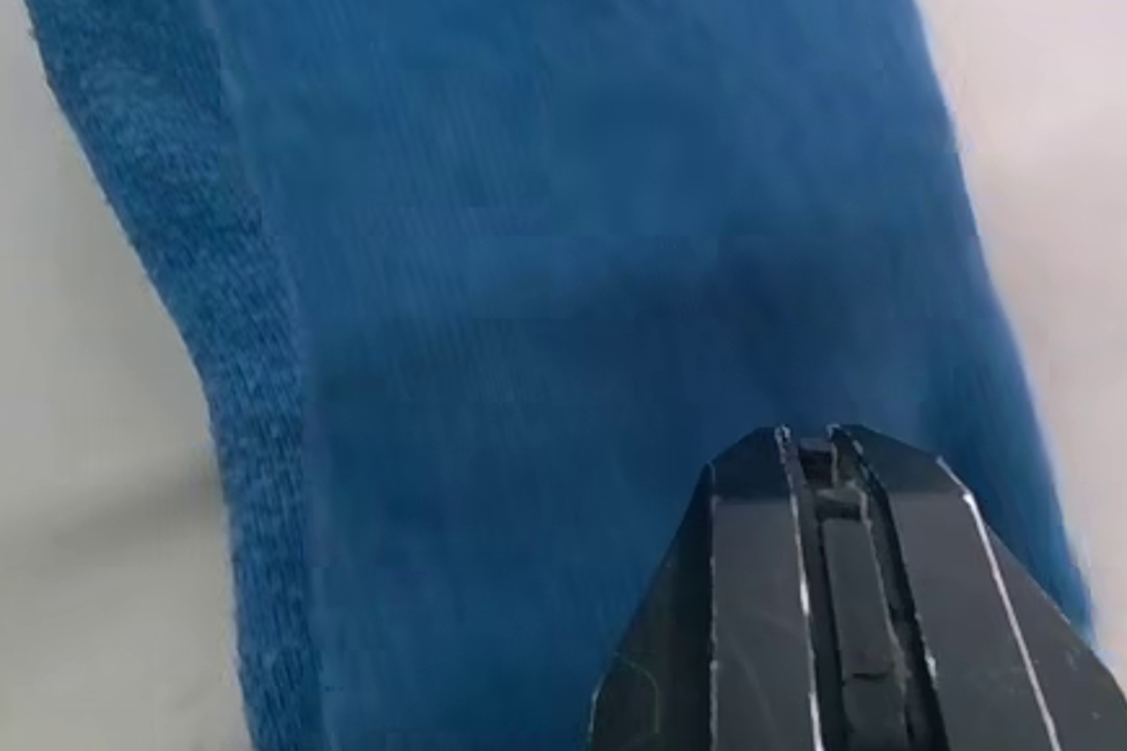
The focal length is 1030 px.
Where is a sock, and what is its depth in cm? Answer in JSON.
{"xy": [128, 50], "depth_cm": 11.2}
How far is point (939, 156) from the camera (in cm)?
11.5
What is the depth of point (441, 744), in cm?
9.2
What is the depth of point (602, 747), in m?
0.06
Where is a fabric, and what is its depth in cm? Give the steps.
Pixel: (542, 179)
Endpoints: (208, 402), (959, 171)
Size in pixels = sqrt((959 - 208)**2 + (402 - 171)**2) = 786 px
Actual size ~ 8.4 cm
Depth = focal length * actual size / size in pixels = 1030 * 8.4 / 786 = 11.0 cm
